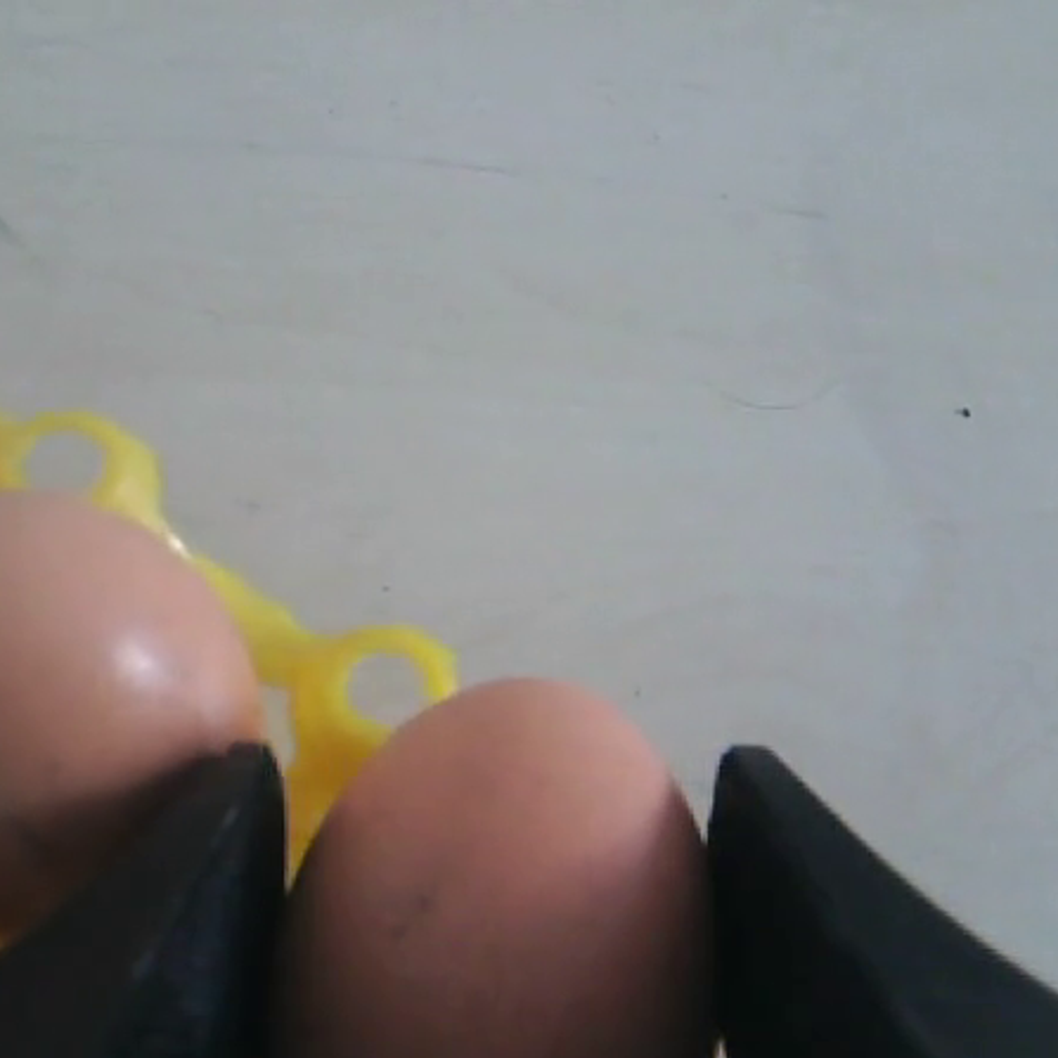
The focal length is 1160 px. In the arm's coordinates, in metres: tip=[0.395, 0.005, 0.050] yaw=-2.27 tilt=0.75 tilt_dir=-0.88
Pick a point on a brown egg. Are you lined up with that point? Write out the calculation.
Brown egg: at (488, 926)
Where the gripper would land if it went straight down: (498, 826)
Error right in the image: about -0.005 m
Error up in the image: about -0.011 m
Image right, in the arm's axes = (cos(yaw), sin(yaw)) = (cos(-2.27), sin(-2.27)) = (-0.644, -0.765)
Image up, in the arm's axes = (-sin(yaw), cos(yaw)) = (0.765, -0.644)
Move = error right * image right + error up * image up = -0.005 * (-0.644, -0.765) + (-0.011) * (0.765, -0.644) = (-0.005, 0.011) m
Goal = tip + move = (0.395, 0.005) + (-0.005, 0.011) = (0.390, 0.016) m
Distance to move = sqrt((-0.005)^2 + 0.011^2) = 0.012 m
Lined up (within 0.02 m)? 0.012 < 0.02, so yes
